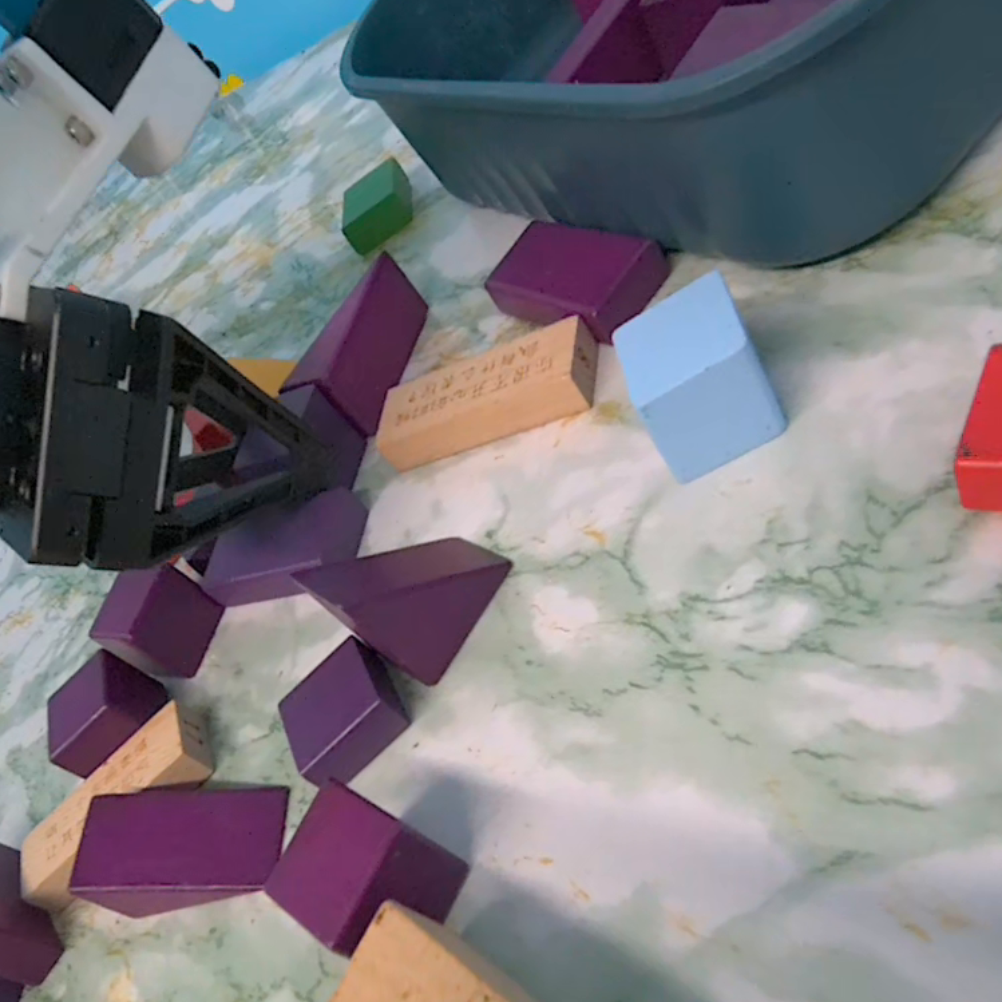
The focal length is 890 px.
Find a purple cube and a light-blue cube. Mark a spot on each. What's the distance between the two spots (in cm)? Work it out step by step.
Purple cube: pixel (353, 860), depth ≈ 19.7 cm
Light-blue cube: pixel (701, 392), depth ≈ 21.2 cm
Offset in the image plane ≈ 12.8 cm
Depth offset = 21.2 − 19.7 = 1.5 cm
Distance = √(offset in the image plane² + depth offset²) = √(12.8² + 1.5²) = 12.9 cm
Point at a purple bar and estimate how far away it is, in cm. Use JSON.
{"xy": [175, 850], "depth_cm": 25.5}
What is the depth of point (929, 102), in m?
0.206
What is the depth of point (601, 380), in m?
0.270
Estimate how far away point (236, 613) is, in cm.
31.7
